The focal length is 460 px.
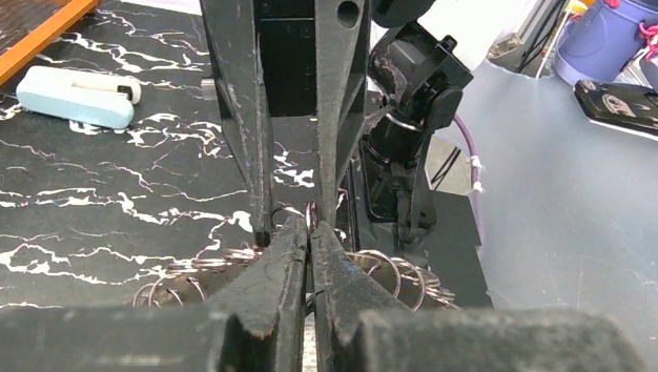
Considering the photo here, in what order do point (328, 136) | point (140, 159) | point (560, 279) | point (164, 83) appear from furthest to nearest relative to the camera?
point (164, 83) > point (560, 279) > point (140, 159) > point (328, 136)

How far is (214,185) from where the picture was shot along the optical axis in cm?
42.4

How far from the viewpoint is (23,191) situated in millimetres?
370

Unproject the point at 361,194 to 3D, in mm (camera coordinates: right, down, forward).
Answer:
(32, 9, 461)

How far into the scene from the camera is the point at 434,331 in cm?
3.3

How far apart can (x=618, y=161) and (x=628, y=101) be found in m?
0.137

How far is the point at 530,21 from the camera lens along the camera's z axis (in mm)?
699

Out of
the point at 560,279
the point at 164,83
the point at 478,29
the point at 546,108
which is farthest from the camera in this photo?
the point at 546,108

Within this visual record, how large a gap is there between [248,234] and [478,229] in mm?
235

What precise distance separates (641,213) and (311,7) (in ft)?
1.797

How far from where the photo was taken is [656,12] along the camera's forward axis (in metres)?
0.638

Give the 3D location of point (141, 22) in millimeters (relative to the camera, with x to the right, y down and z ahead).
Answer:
(-240, -209, 566)

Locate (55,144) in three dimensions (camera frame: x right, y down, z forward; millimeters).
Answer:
(-254, -38, 410)

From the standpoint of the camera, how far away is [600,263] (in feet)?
1.585

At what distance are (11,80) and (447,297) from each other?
0.475 meters

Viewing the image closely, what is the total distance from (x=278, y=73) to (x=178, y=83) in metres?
0.347

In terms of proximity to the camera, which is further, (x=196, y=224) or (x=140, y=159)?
(x=140, y=159)

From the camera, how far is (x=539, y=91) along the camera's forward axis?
0.693m

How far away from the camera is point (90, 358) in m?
0.031

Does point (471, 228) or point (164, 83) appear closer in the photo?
point (471, 228)

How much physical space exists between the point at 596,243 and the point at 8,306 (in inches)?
21.61

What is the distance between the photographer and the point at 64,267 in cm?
33.7

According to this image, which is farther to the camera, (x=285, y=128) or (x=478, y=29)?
(x=285, y=128)
